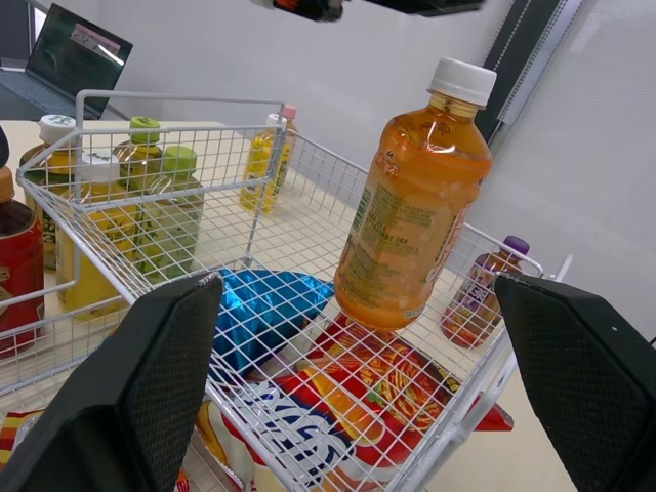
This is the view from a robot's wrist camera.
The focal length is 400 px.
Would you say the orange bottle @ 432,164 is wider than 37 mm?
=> Yes
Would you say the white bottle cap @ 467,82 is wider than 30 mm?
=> No
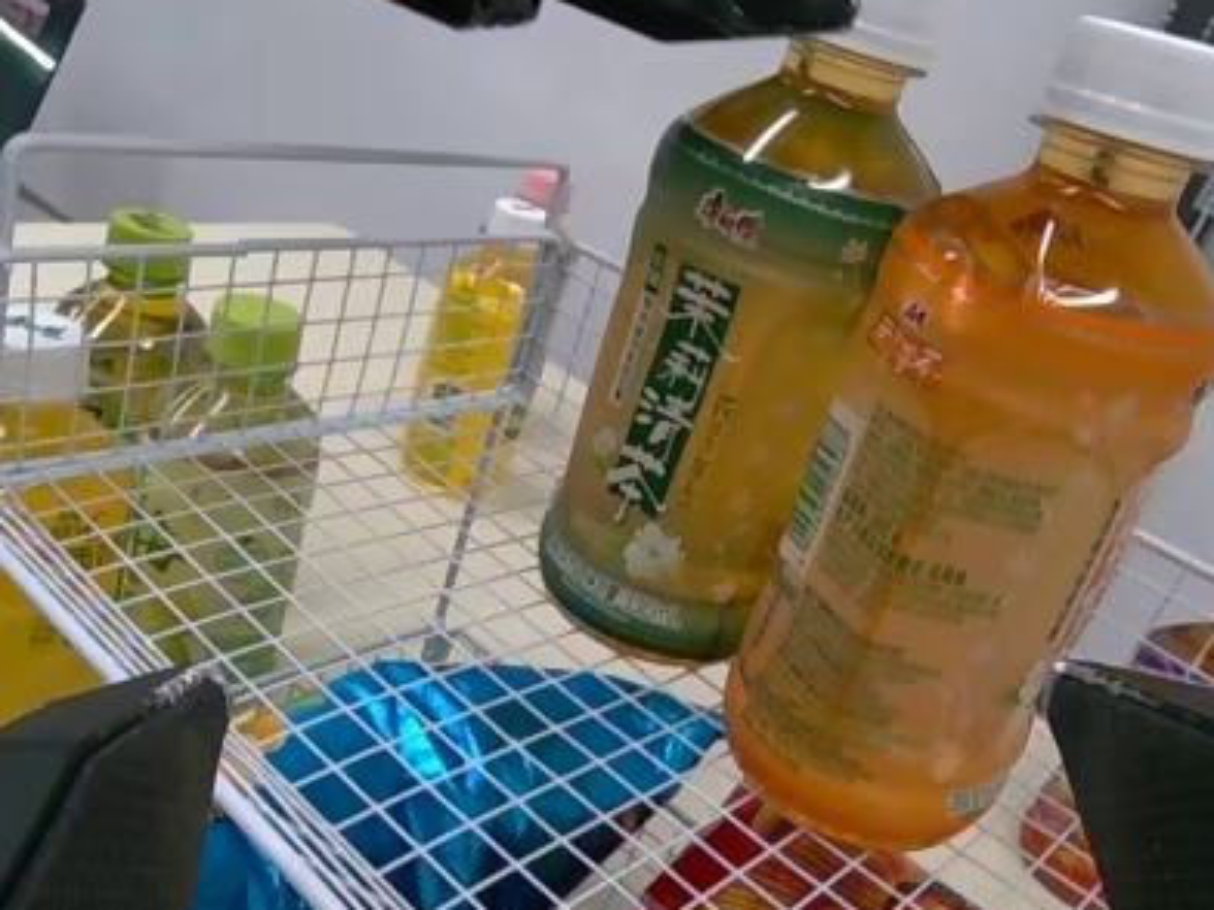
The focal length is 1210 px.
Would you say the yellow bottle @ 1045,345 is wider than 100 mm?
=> No
